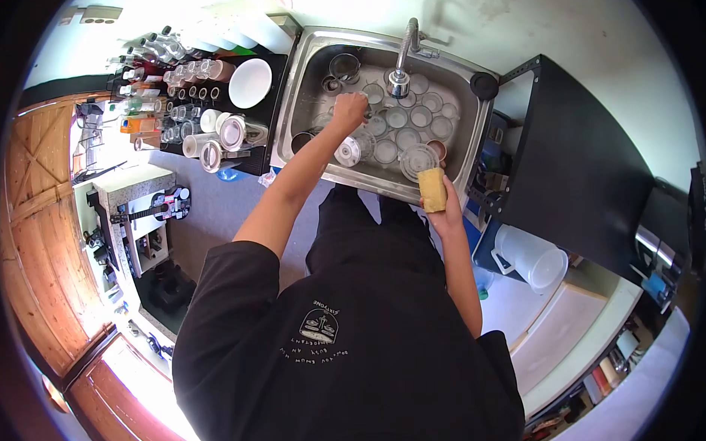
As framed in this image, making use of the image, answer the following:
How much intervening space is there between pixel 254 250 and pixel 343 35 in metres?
0.661

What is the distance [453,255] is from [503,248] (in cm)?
30.6

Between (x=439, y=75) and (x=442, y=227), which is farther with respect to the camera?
(x=439, y=75)

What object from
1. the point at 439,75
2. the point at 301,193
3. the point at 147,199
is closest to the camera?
the point at 301,193

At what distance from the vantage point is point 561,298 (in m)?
0.632

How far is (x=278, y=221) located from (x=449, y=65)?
641mm

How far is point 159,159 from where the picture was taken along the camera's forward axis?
1753 millimetres

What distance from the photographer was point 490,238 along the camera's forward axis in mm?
683

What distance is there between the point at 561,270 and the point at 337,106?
74.8cm

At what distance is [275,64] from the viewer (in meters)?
0.556

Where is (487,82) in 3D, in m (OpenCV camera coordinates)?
(0.400, -0.410, 0.509)

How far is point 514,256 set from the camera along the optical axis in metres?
0.551

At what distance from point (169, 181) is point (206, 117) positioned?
5.286 ft

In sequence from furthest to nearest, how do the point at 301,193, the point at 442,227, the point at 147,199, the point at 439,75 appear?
the point at 147,199
the point at 439,75
the point at 442,227
the point at 301,193

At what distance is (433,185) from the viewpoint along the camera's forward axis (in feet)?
1.729

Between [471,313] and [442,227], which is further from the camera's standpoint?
[442,227]

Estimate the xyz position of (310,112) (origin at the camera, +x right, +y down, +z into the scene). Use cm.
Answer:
(-15.4, -39.2, 76.0)

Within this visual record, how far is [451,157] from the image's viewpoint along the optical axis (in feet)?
2.357

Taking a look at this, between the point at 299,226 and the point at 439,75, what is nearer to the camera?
the point at 439,75

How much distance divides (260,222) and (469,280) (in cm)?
42.3

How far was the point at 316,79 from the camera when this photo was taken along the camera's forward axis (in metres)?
0.699

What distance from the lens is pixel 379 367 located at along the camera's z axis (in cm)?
20.9

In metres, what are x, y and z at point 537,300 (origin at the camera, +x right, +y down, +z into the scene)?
(0.884, 0.384, 0.791)
